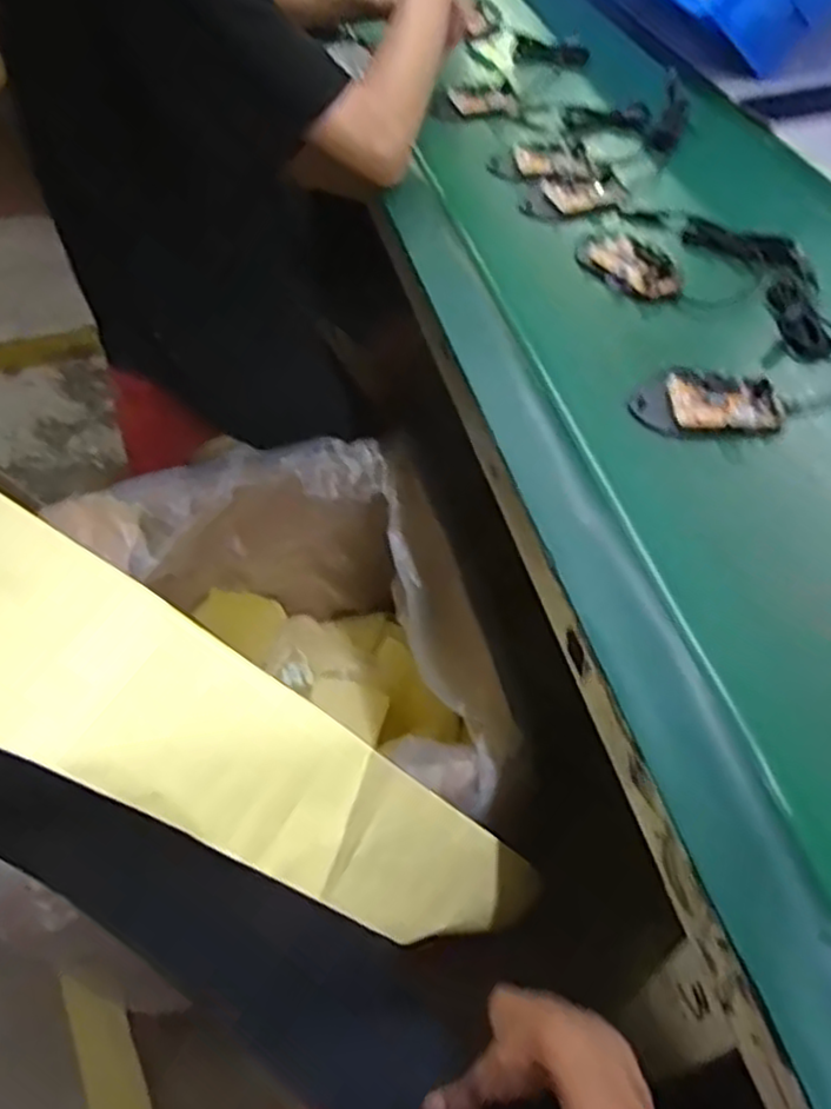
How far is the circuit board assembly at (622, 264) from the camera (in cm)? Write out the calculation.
Opposite edges: (579, 247), (681, 294)
True span ≈ 9.9 cm
Apparent span = √((681 - 579)² + (294 - 247)²) = 112 px
Focal length ≈ 810 px
Depth = focal length × true span / apparent span = 810 × 9.9 / 112 = 71.6 cm
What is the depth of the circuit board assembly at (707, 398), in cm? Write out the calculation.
Opposite edges: (628, 404), (784, 405)
True span ≈ 11.5 cm
Apparent span = √((784 - 628)² + (405 - 404)²) = 156 px
Depth = focal length × true span / apparent span = 810 × 11.5 / 156 = 59.7 cm
